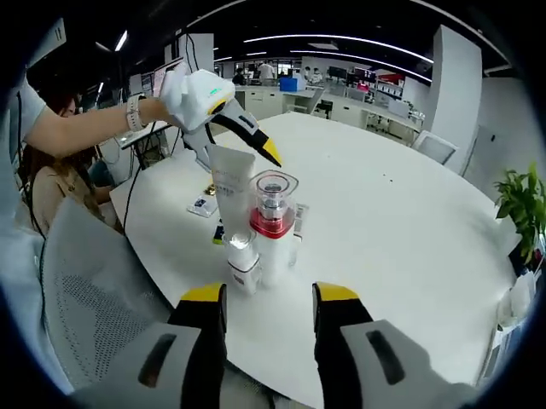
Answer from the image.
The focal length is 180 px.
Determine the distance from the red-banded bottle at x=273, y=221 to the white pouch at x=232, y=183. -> I'd say 2.1 inches.
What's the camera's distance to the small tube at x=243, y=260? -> Estimated at 6.7 inches.
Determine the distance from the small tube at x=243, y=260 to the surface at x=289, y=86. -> About 117.3 inches, straight-line.
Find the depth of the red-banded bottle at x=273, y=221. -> The camera is 6.4 inches from the red-banded bottle at x=273, y=221.
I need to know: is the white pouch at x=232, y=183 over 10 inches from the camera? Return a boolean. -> False
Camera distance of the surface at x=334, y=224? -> The surface at x=334, y=224 sits about 13.3 inches away.
